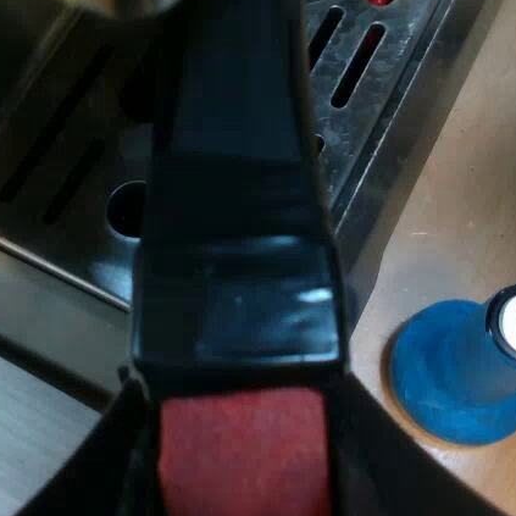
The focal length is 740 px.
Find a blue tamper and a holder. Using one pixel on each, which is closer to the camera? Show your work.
Blue tamper: pixel (465, 369), depth ~ 22.6 cm
Holder: pixel (232, 175), depth ~ 9.3 cm
Comparison: 9.3 < 22.6
Closer: holder
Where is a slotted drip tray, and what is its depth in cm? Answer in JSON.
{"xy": [384, 64], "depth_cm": 24.7}
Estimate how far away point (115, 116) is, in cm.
24.1
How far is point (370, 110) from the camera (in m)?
0.241
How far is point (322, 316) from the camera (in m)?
0.088
